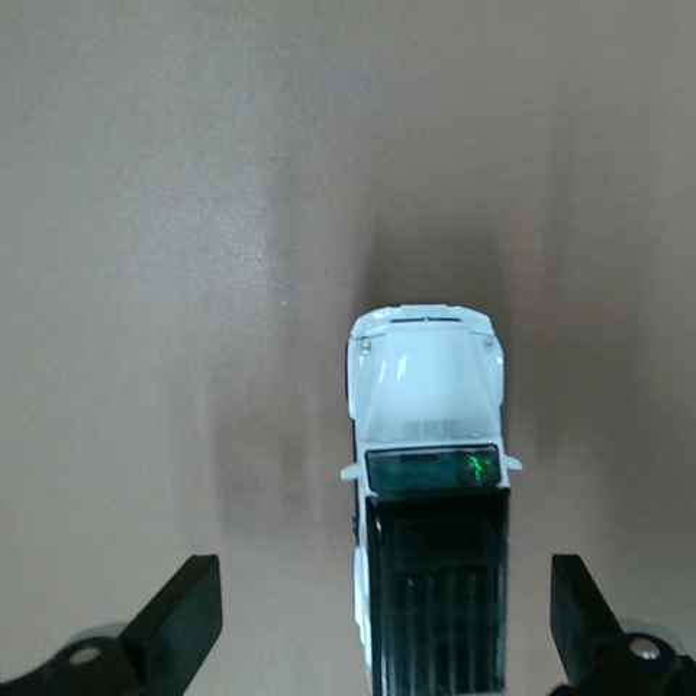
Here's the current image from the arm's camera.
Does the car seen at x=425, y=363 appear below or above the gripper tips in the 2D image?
above
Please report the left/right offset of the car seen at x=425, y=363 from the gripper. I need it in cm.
1.1 cm right
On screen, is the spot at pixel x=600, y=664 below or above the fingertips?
below
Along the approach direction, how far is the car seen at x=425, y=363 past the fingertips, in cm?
1.3 cm
